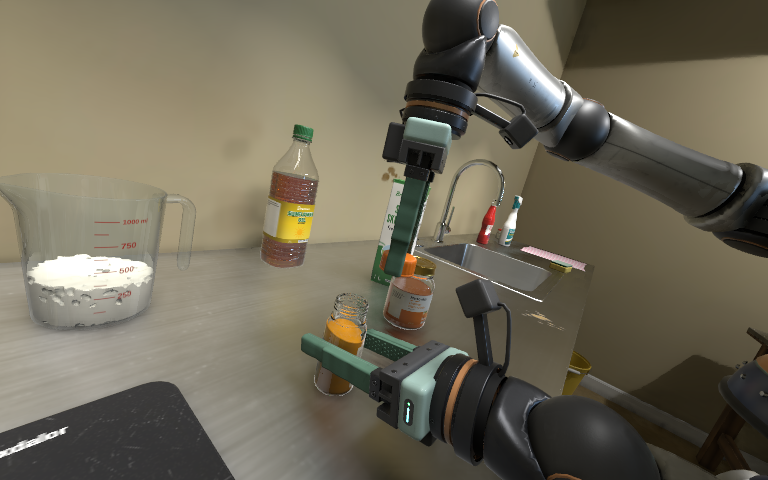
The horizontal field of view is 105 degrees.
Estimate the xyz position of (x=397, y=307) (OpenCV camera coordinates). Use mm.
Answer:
(21, 106, 461)

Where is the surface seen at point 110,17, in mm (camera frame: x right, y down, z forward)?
(-365, -297, 392)

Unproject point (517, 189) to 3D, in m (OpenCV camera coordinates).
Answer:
(1.004, -0.380, 2.212)

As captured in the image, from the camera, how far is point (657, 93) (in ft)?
6.039

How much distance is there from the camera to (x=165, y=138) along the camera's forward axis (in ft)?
1.570

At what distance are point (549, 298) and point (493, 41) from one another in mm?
753

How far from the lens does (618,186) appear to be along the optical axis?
6.472ft

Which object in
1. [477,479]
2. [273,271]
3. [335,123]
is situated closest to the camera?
[477,479]

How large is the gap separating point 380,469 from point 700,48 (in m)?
2.713

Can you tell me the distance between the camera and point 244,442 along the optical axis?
0.771ft

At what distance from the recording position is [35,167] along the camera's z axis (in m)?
0.384

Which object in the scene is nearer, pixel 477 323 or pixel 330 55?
pixel 477 323

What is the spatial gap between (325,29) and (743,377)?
0.887m

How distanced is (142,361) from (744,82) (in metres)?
2.786

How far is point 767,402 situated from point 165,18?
912mm

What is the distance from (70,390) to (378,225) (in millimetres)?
817

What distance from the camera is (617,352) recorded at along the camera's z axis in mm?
2011

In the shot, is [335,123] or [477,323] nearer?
[477,323]

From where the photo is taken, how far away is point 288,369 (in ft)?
1.062

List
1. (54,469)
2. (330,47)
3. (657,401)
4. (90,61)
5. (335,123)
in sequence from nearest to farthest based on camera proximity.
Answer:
(54,469) → (90,61) → (330,47) → (335,123) → (657,401)

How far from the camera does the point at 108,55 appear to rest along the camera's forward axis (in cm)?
40.2

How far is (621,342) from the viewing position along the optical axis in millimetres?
1996

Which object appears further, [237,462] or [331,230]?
[331,230]
